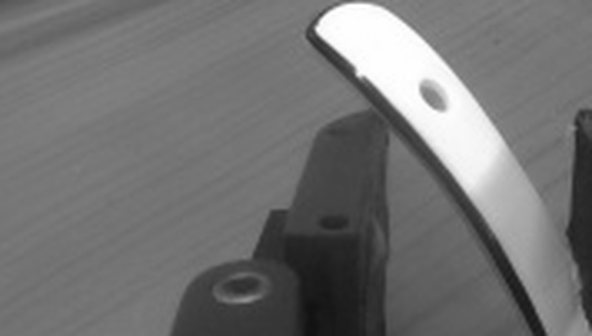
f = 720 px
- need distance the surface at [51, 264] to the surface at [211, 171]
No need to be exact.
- Just about 3cm.
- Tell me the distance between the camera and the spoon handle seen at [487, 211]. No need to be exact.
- Somewhere near 8cm.
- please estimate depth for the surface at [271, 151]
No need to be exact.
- About 15cm.
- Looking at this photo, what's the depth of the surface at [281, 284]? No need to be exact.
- Maybe 7cm.
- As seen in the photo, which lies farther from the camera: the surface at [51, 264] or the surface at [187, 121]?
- The surface at [187, 121] is further away.
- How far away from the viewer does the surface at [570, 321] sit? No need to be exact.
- I'd say 9cm.
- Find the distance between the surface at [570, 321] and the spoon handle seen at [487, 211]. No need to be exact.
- roughly 2cm
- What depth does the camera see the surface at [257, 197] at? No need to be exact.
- 15cm.
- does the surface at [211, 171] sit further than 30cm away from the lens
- No
